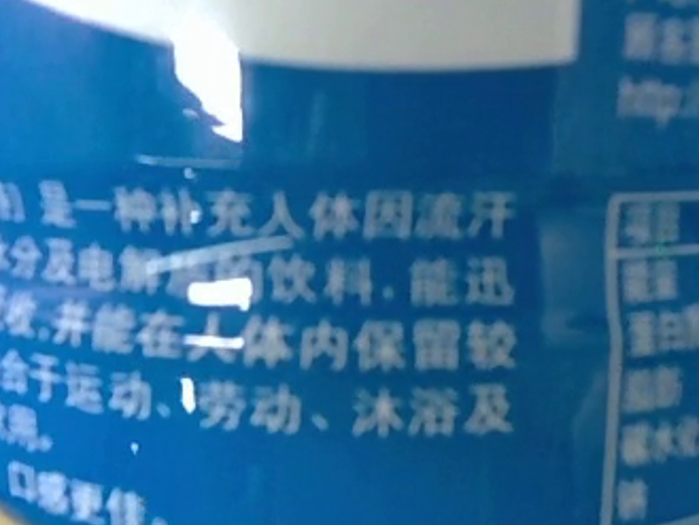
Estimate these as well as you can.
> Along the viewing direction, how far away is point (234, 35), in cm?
5.3 centimetres
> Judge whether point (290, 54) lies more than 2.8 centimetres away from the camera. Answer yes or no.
yes
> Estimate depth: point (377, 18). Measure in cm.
5.2 centimetres
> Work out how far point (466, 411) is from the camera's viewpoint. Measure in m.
0.056 metres
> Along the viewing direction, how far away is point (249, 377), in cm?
5.5 centimetres
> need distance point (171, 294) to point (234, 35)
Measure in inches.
0.7 inches
